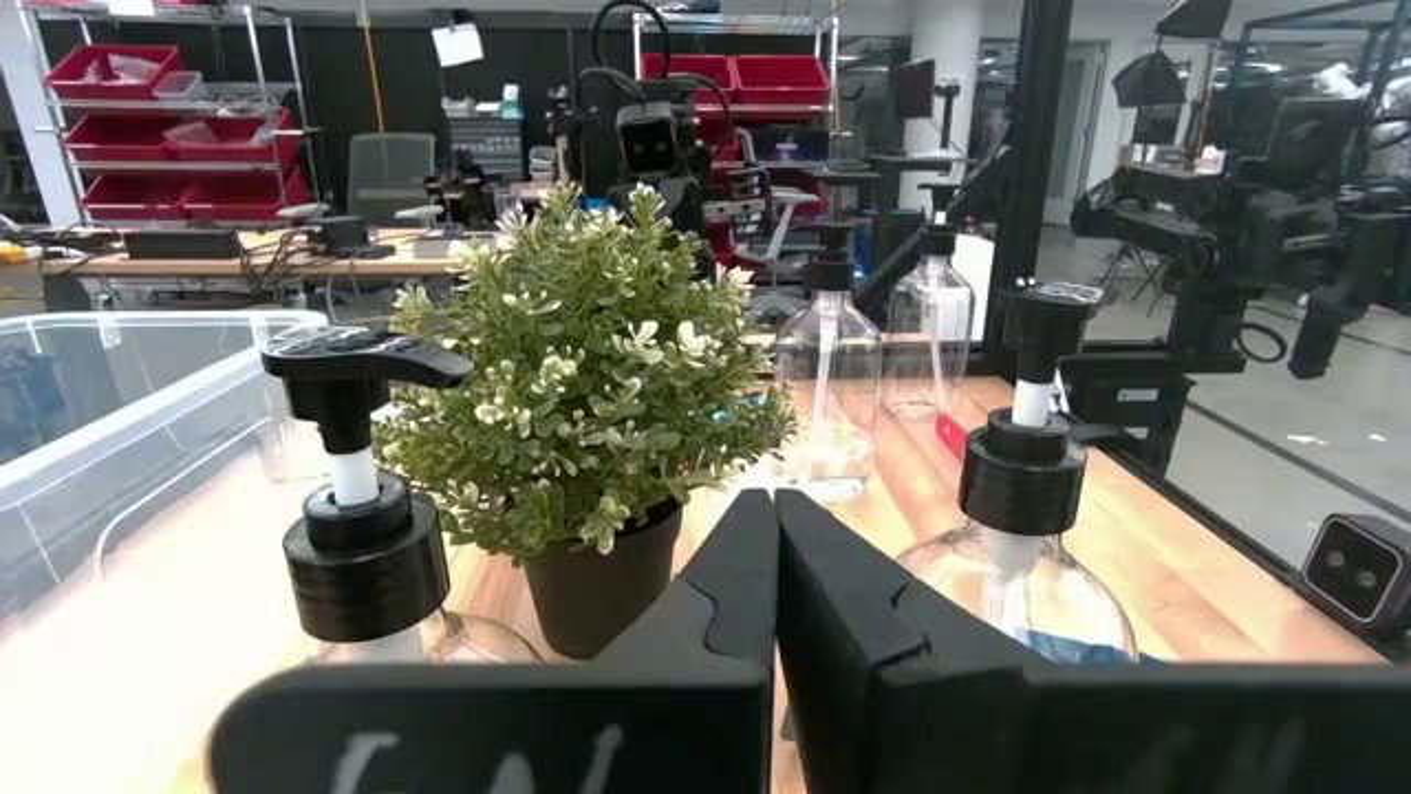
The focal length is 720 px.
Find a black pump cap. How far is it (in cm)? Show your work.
Pixel: (1050, 309)
Edge pixels: (1052, 283), (1052, 378)
Apparent size = 378 - 283 = 95 px
Real size ≈ 2.4 cm
Depth = focal length · real size / apparent size = 720 · 2.4 / 95 = 18.2 cm
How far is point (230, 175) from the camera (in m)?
4.288
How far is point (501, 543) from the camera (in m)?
0.271
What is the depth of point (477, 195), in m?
2.408
